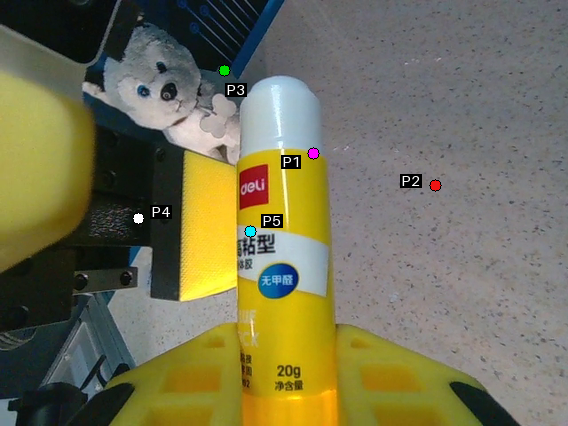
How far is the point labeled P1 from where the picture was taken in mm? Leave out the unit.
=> 88
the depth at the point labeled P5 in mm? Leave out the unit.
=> 83
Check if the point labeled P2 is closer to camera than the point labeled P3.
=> Yes.
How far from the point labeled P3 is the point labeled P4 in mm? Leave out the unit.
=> 492
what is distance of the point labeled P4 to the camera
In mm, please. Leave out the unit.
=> 138
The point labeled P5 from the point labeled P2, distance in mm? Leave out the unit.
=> 284
